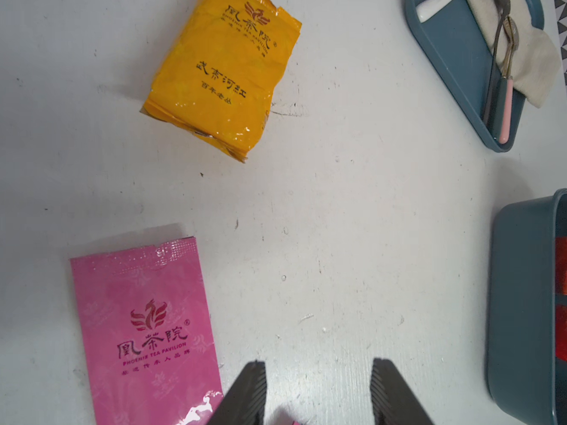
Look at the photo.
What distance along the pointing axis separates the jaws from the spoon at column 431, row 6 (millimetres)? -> about 287 millimetres
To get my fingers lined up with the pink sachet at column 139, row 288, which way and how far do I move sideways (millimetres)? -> 77 millimetres left
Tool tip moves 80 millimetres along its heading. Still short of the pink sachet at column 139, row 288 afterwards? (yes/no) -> no
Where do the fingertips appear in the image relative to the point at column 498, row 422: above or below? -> above
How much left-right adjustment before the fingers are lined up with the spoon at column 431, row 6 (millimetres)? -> 145 millimetres right
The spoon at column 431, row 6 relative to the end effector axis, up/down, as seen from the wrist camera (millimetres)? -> 115 millimetres up
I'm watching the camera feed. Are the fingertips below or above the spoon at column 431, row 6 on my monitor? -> below
